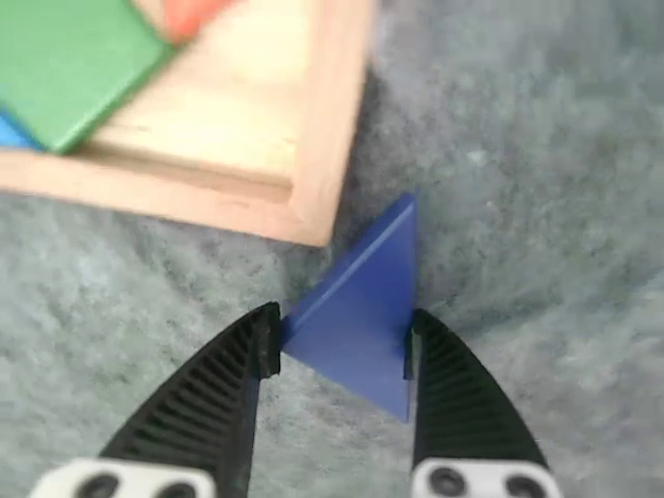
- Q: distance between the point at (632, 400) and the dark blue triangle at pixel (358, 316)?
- 8.7 cm
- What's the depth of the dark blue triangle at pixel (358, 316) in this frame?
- 11.5 cm
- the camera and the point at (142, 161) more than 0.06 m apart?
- yes
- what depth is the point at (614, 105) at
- 9.9 cm
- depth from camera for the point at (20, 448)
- 16.1 cm
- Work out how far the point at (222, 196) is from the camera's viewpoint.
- 10.5 cm
